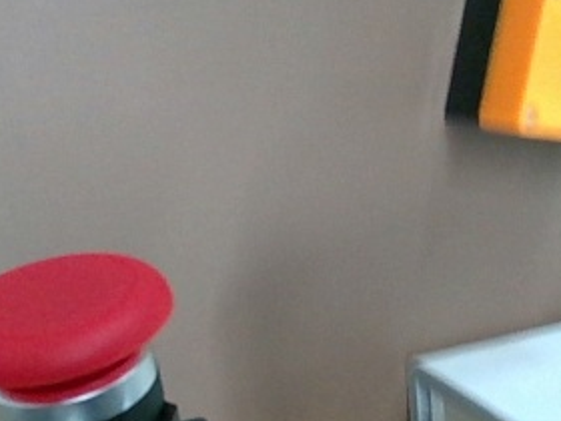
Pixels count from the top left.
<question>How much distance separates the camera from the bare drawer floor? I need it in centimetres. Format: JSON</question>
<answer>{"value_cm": null}</answer>
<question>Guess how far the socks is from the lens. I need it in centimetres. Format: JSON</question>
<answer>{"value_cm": null}</answer>
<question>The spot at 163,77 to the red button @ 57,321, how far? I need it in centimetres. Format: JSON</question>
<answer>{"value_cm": 26.9}</answer>
